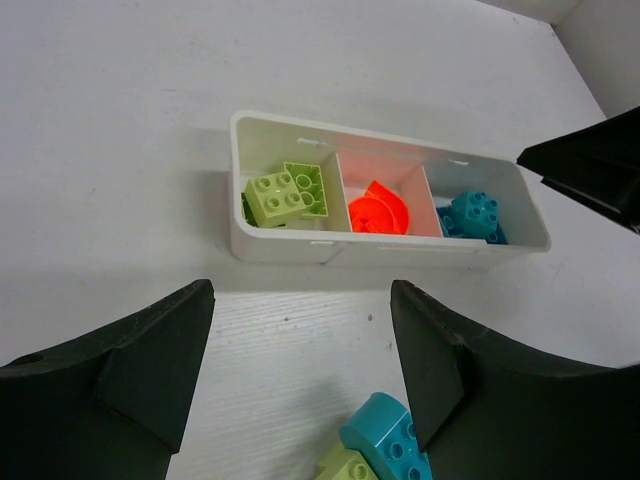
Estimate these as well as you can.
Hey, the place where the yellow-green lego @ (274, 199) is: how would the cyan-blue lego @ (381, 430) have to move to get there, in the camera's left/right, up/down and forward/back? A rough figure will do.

left: 7 cm, then up: 14 cm, then forward: 4 cm

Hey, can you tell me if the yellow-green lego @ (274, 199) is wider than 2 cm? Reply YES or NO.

YES

